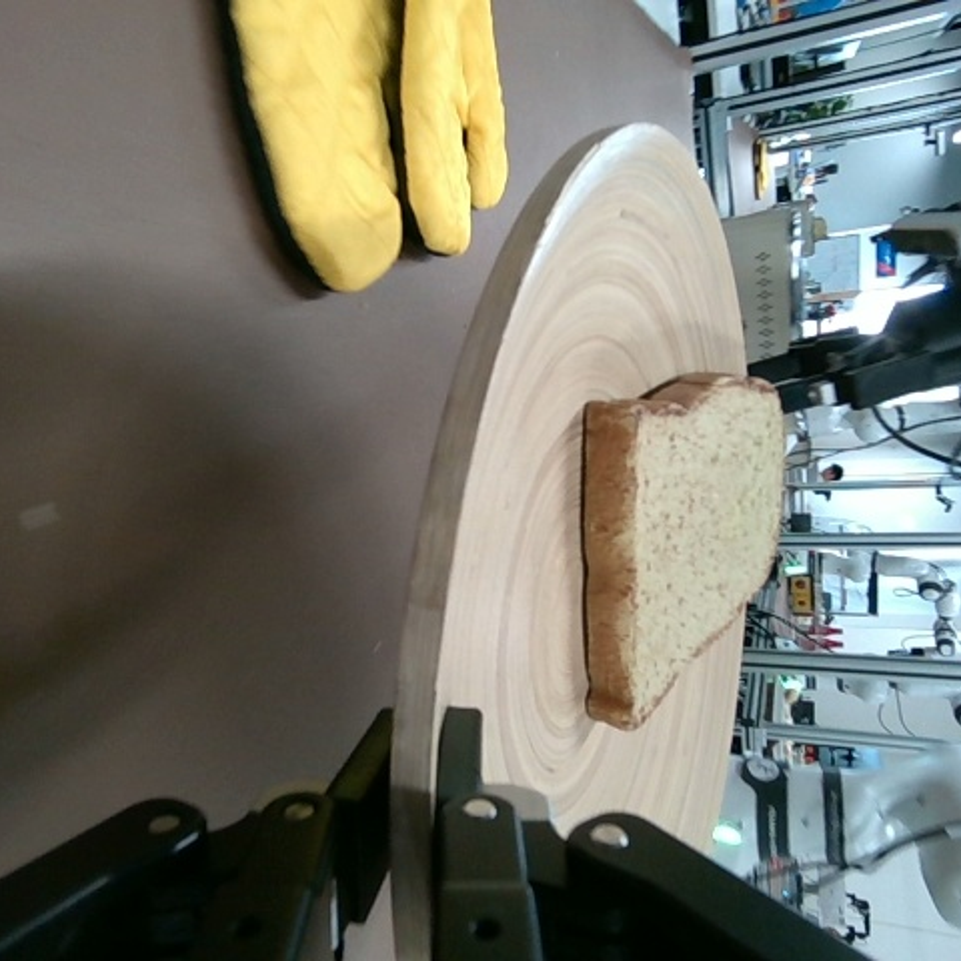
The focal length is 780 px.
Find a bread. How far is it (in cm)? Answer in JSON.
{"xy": [683, 465], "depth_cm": 27.5}
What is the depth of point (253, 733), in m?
0.29
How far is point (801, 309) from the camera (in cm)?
84.0
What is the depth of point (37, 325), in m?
0.22
